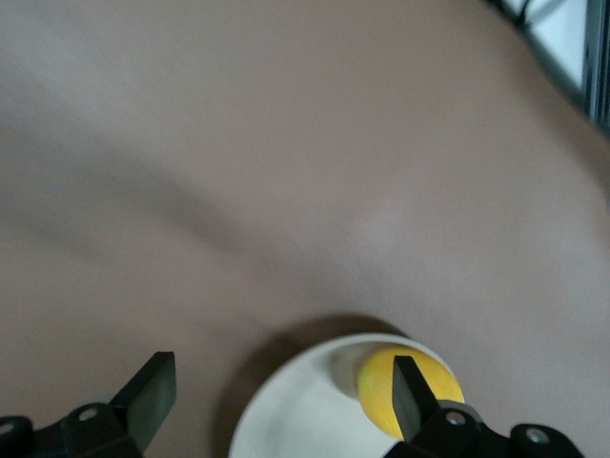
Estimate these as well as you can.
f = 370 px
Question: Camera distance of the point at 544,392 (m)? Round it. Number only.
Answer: 0.37

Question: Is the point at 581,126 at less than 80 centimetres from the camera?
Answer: yes

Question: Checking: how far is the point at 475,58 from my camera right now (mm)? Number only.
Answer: 291

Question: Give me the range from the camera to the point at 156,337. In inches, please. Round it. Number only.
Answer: 10

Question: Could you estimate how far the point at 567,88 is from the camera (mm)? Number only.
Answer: 313

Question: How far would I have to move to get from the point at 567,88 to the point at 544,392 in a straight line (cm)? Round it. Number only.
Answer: 29

